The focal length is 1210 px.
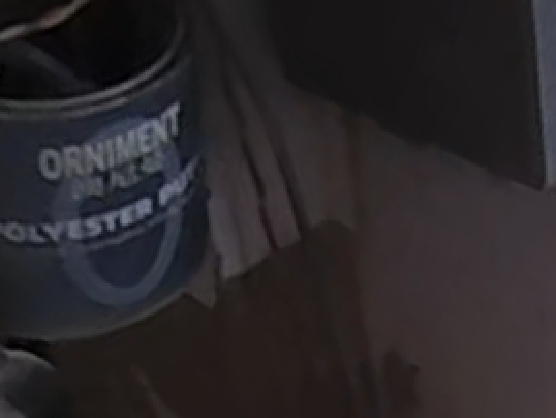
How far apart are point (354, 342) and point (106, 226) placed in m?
0.308

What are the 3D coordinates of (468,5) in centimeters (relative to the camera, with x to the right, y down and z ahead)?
(9.1, -9.8, 57.3)

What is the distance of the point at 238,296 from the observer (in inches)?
35.79

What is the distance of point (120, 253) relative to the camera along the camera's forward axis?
0.667 meters

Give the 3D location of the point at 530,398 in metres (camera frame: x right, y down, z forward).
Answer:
(0.167, 0.125, 0.803)

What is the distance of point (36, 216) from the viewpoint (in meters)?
0.636

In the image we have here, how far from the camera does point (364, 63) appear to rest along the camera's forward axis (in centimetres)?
67.0

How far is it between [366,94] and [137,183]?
137 mm

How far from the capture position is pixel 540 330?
0.761 meters

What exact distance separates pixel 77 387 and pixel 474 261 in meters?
0.544

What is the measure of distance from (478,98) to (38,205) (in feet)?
0.748

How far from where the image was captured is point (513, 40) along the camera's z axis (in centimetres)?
55.4

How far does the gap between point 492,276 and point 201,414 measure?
0.285 meters

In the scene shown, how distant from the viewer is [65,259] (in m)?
0.654

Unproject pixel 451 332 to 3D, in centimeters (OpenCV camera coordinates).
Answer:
(11.9, 8.4, 83.0)

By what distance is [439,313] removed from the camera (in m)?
0.831

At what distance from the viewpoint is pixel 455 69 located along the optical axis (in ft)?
1.974
